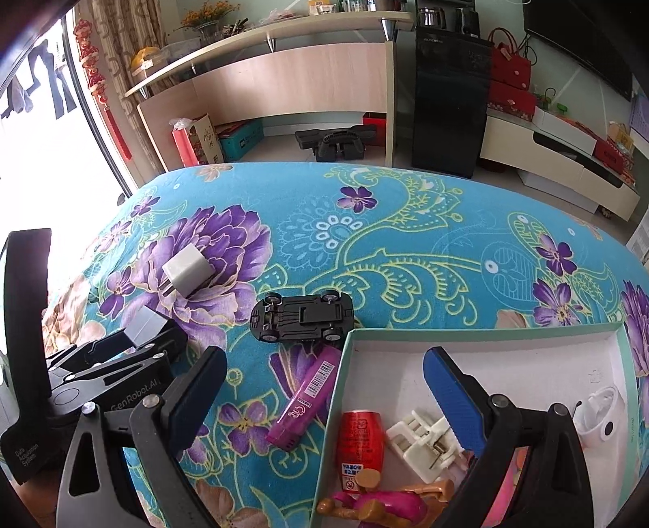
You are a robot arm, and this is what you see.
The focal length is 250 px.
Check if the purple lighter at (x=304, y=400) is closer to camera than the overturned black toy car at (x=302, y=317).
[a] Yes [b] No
[a] Yes
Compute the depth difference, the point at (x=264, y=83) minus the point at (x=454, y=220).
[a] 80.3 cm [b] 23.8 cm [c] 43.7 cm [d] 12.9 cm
[a] 80.3 cm
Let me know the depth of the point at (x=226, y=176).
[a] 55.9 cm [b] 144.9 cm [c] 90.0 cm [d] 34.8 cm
[d] 34.8 cm
